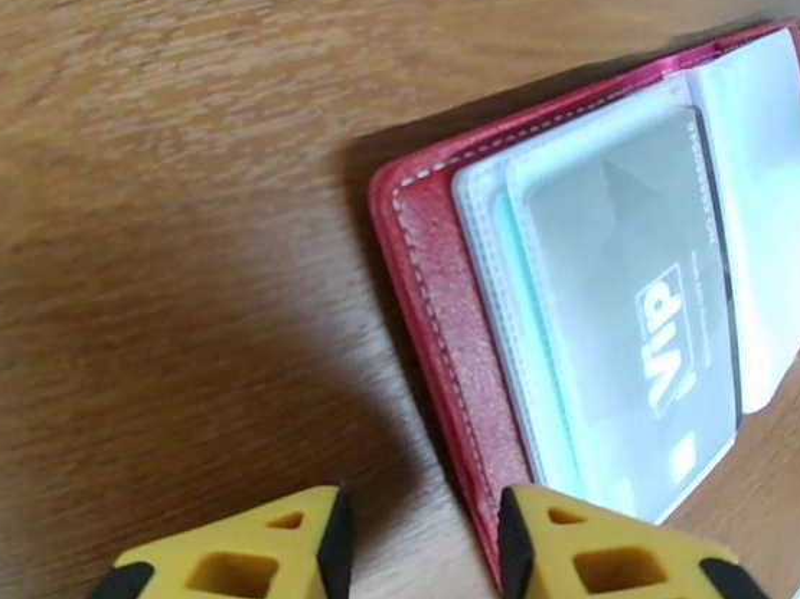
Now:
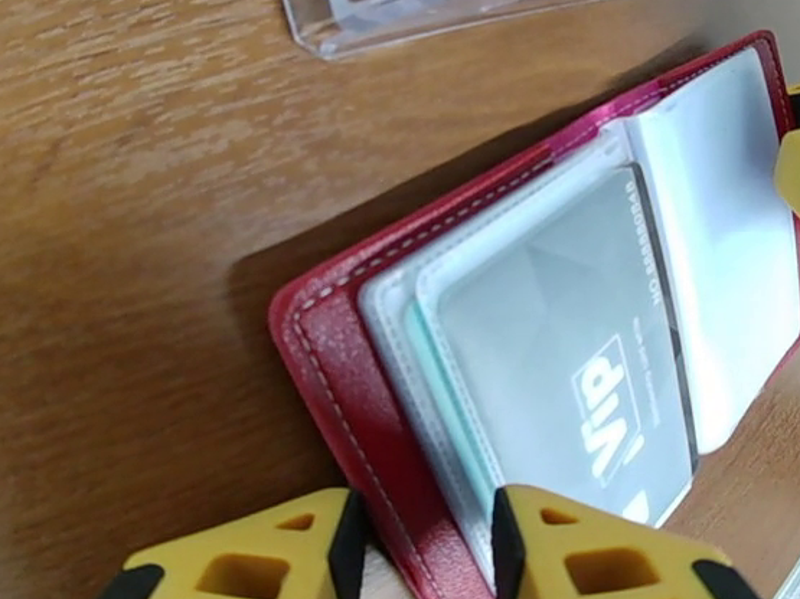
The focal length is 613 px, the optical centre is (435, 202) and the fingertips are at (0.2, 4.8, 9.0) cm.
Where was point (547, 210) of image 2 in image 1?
[621, 130]
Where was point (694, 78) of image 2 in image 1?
[741, 46]
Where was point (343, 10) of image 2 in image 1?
out of view
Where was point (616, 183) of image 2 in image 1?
[680, 120]
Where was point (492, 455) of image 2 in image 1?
[562, 359]
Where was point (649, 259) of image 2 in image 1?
[706, 198]
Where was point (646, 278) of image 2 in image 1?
[704, 216]
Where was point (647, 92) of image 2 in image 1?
[705, 53]
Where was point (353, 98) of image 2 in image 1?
[441, 21]
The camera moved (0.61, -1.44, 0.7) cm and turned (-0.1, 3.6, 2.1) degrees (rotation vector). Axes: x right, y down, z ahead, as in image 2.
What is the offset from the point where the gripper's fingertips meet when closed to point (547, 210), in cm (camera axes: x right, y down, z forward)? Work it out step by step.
Same point in image 1: (621, 130)
Lens distortion: small
With the camera's turn undone = (621, 130) rotated by (0.1, -3.6, -2.1) degrees = (577, 124)
Parallax in y = 124 - 210 = -86 px
Pixels from centre = 124 - 202 = -78 px
Depth = (focal length * move down - pixels from centre * move ahead) / parallax = (613 * (-1.44) - (-78) * 0.7) / (-86) = (-882.72 - (-54.6)) / (-86) = -828.12 / (-86) = 9.6 cm
Right of the camera = (x - centre x) * depth / focal length = (547 - 435) * 9.6 / 613 = 1.8 cm
Down from the camera = (y - centre y) * depth / focal length = (210 - 202) * 9.6 / 613 = 0.1 cm
From the fingertips = (right, down, depth) - fingertips = (1.8, 0.1, 9.6) - (0.2, 4.8, 9.0) = (1.6, -4.7, 0.6) cm
Between the fingers? no
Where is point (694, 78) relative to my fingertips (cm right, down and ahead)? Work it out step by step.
Same point in image 1: (741, 46)
Lens distortion: too large to triangulate
Depth: about 12.7 cm
Right of the camera: about 5.9 cm
Down from the camera: about -2.8 cm
From the fingertips = (right, down, depth) - fingertips = (5.9, -2.8, 12.7) - (0.2, 4.8, 9.0) = (5.7, -7.6, 3.7) cm
Between the fingers? no
